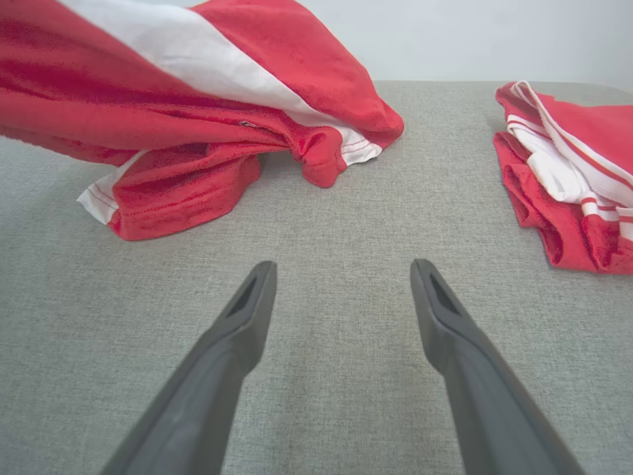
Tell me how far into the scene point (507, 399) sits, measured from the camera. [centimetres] 6.0 cm
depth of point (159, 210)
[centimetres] 21.8 cm
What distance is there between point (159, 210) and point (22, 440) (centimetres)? 13.5 cm
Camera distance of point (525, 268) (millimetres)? 185 mm
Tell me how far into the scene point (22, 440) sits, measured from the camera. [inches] 6.4 in
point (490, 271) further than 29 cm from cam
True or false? false
